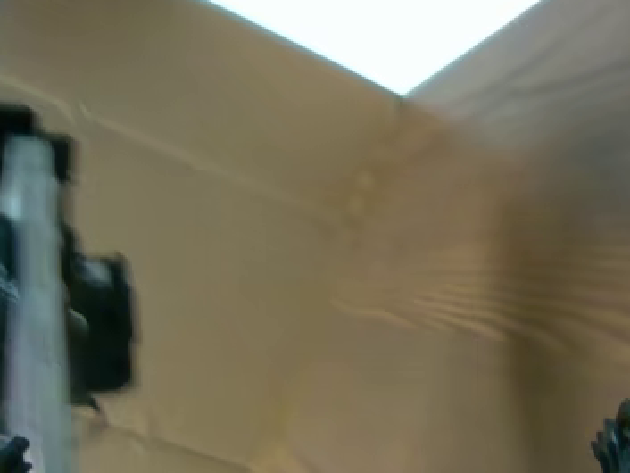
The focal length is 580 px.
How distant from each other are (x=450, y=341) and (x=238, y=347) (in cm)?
40.5

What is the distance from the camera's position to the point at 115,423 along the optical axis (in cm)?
77.8

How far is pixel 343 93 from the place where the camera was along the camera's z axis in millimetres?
870

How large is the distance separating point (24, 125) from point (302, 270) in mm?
624

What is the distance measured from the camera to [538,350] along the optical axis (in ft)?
1.279

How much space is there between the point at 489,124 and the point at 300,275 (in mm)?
368

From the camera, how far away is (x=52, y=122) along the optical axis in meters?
0.759

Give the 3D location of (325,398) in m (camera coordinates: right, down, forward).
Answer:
(0.013, 0.195, 0.689)

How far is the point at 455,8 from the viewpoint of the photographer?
2.192ft

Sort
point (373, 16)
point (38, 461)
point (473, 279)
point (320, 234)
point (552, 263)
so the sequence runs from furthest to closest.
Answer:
point (320, 234), point (373, 16), point (473, 279), point (552, 263), point (38, 461)

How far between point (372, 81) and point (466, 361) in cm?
53.6

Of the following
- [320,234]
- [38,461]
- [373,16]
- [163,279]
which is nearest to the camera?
[38,461]

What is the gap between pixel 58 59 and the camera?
75.5 centimetres

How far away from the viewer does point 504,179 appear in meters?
0.518

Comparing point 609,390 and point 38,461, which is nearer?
point 38,461

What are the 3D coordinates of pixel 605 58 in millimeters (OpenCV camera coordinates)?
(222, -136, 454)

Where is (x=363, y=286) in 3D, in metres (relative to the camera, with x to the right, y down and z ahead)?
(0.060, 0.063, 0.724)

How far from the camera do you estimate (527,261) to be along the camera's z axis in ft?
1.444

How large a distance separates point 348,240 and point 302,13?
31.6cm

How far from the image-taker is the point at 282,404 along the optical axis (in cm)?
83.0

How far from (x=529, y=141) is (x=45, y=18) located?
621 mm

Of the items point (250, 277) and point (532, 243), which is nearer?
point (532, 243)

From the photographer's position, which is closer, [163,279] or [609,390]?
[609,390]
